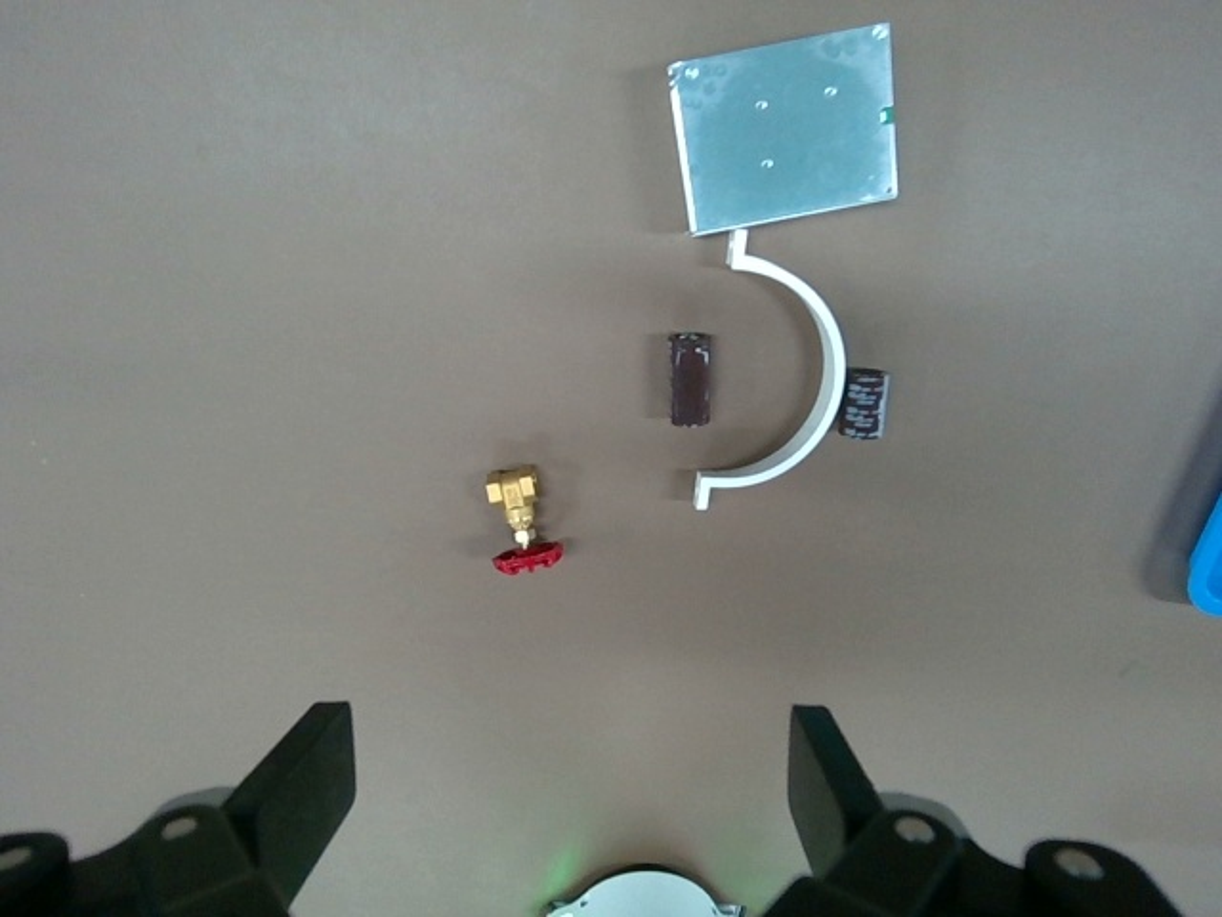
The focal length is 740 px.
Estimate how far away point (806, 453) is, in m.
0.56
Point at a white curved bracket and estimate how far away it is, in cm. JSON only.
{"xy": [816, 425], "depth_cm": 52.9}
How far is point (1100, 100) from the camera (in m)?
0.48
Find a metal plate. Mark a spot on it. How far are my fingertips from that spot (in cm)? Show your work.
Where the fingertips would meet: at (570, 746), depth: about 16.4 cm
Metal plate: at (783, 125), depth: about 44.0 cm
Forward = object depth - fingertip depth = 44.0 - 16.4 = 27.6 cm
Right of the fingertips: about 11.0 cm
Down from the fingertips: about -26.6 cm
Distance = sqrt(forward^2 + right^2 + down^2) = sqrt(27.6^2 + 11.0^2 + (-26.6)^2) = 39.9 cm
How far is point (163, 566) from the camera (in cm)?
56.6
